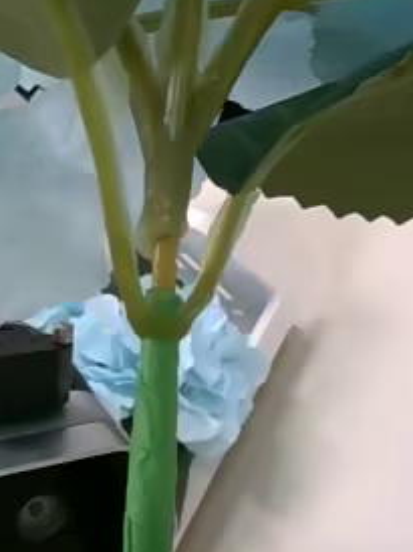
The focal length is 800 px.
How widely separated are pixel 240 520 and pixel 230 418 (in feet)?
0.24

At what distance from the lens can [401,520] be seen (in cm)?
46.1

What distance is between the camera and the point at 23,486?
14.6 cm

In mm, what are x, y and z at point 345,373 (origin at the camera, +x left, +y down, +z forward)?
(-93, 66, 558)

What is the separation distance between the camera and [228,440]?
0.55 metres

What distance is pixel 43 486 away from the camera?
149 millimetres

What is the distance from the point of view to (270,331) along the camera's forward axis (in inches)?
23.30

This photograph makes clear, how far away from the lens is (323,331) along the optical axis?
599 millimetres

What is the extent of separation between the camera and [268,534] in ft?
1.73

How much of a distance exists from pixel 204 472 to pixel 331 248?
20.6cm

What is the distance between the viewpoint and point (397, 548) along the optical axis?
45.4 cm

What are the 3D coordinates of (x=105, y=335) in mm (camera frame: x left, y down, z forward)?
(67, 39, 525)
